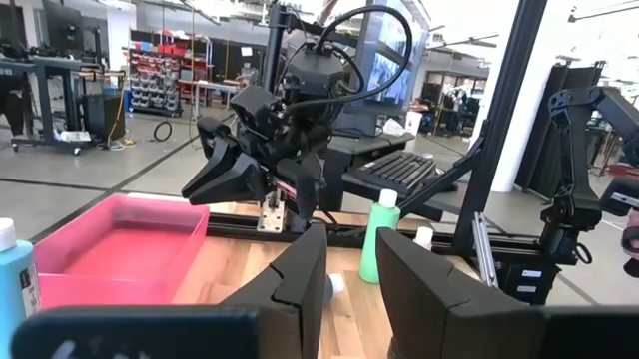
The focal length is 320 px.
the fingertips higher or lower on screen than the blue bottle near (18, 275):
higher
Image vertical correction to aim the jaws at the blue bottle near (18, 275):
down
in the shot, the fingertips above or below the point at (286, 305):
above
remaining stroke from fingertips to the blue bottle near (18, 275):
15.0 centimeters
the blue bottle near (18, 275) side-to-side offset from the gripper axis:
left 29.0 centimeters
